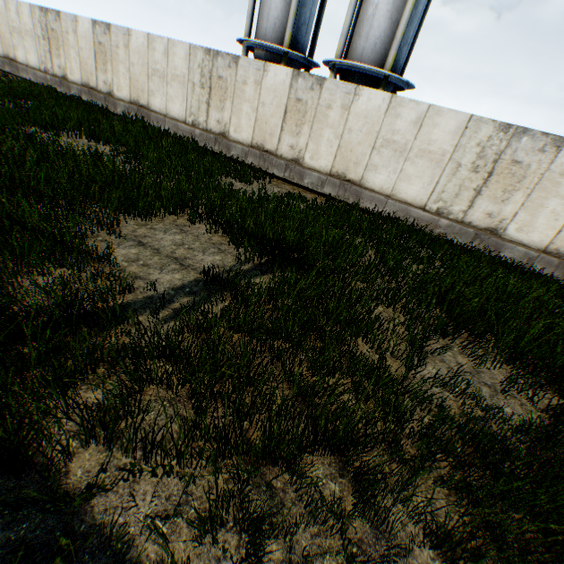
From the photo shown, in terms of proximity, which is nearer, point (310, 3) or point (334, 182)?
point (334, 182)

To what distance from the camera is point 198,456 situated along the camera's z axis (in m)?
2.42

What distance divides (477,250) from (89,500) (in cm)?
1046

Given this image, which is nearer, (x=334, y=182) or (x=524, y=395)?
(x=524, y=395)

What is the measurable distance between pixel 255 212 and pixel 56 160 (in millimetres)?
4453

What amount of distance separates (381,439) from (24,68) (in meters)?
25.8

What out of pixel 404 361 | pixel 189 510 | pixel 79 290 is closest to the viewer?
pixel 189 510

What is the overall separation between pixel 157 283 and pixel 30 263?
1601 millimetres

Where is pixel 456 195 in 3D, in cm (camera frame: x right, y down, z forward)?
(569, -284, 938)

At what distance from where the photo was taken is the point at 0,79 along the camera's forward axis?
14046 mm

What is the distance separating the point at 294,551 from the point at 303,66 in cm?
2323

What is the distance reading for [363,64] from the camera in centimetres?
1431

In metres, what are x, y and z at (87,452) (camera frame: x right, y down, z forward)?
(-1.56, 1.37, 2.30)

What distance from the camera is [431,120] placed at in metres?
8.95

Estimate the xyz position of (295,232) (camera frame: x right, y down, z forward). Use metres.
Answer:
(0.29, -1.07, 6.15)

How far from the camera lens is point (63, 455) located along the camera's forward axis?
2113 mm

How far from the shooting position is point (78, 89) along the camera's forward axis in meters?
15.5

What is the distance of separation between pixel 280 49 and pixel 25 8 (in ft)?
45.0

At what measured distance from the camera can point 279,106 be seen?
10.9 meters

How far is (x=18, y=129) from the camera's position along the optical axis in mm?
7731

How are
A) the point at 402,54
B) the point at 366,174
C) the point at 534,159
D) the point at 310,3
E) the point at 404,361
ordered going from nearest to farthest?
the point at 404,361, the point at 534,159, the point at 366,174, the point at 402,54, the point at 310,3

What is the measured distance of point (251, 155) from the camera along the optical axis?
40.0 feet
